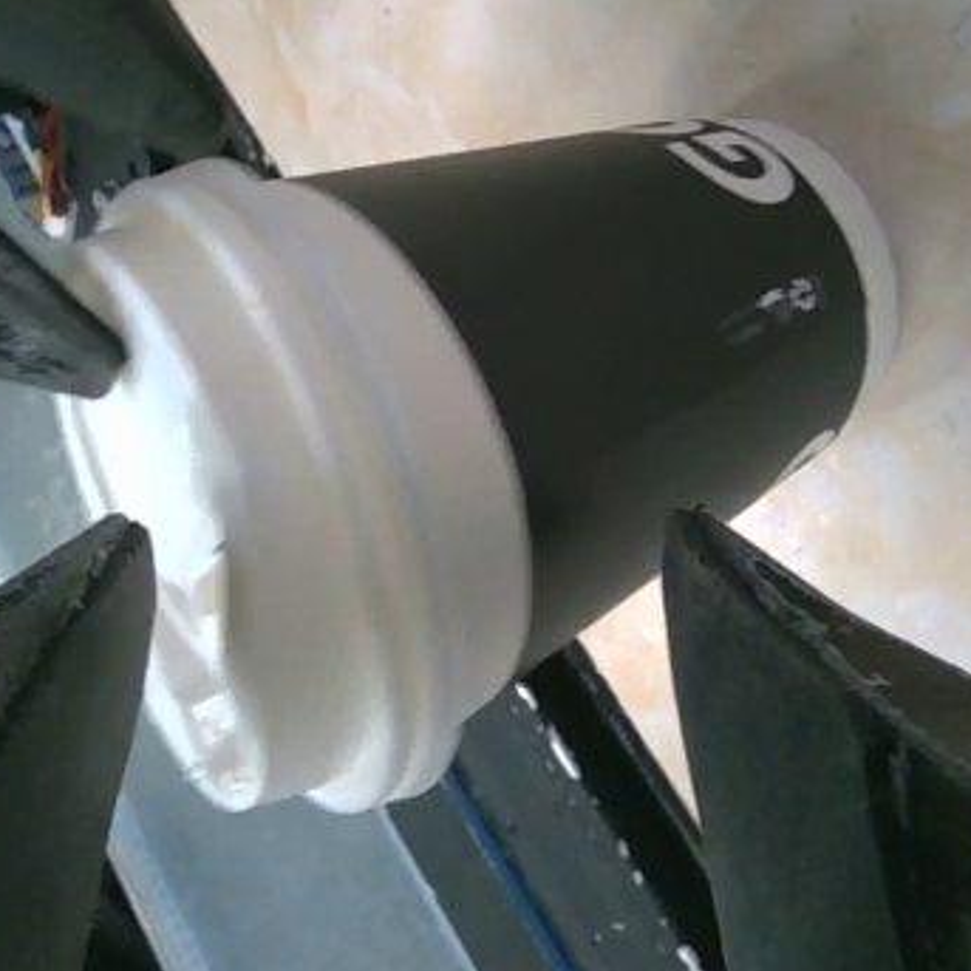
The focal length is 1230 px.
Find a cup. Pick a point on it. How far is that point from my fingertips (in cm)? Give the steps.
Where the fingertips would meet: at (406, 537), depth ≈ 14.9 cm
Cup: at (493, 352), depth ≈ 14.3 cm
Ahead = object depth − fingertip depth = 14.3 − 14.9 = -0.6 cm
Right of the fingertips ≈ 1.0 cm
Down from the fingertips ≈ -2.2 cm
Distance = √(ahead² + right² + down²) = √((-0.6)² + 1.0² + (-2.2)²) = 2.5 cm
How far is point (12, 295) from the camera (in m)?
0.147
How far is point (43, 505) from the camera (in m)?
0.658
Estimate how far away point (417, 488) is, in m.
0.133
